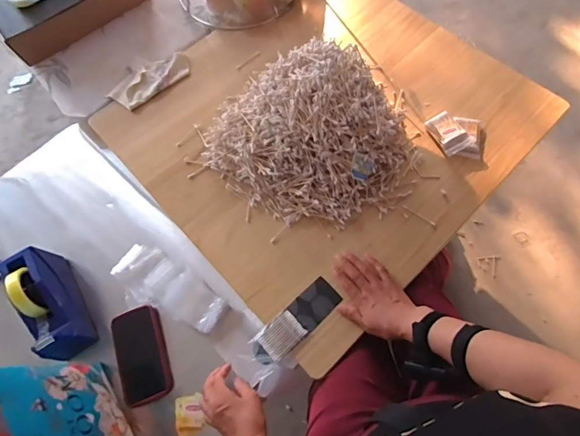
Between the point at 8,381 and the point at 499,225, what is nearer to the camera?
the point at 8,381

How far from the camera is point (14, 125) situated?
1734 mm

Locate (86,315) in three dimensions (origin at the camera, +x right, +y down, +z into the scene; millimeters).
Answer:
(-397, 191, 816)

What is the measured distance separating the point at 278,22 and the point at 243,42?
0.127 metres

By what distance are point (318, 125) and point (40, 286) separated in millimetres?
594

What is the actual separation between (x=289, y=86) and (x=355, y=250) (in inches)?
13.49

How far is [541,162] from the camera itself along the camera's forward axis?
4.595 feet

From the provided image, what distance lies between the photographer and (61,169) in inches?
44.16

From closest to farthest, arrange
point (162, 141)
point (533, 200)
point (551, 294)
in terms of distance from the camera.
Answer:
point (162, 141)
point (551, 294)
point (533, 200)

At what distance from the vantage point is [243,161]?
31.23 inches

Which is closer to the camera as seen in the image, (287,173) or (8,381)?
(8,381)

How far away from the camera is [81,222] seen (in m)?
1.109

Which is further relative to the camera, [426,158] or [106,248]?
[106,248]

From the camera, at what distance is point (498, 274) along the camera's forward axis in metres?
1.184

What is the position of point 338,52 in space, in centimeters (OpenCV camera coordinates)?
(10.1, -34.1, 77.5)

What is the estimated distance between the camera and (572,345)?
1093mm

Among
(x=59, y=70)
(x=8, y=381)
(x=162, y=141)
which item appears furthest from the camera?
(x=59, y=70)

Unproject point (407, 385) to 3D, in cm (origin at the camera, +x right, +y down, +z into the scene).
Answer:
(20.9, 29.5, 67.8)

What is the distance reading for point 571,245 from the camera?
118.5 cm

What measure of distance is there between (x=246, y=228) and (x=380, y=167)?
30.0 centimetres

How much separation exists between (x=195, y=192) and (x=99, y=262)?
0.382 m

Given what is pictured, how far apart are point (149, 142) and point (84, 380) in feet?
1.613

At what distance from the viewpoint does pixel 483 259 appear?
1.220 meters
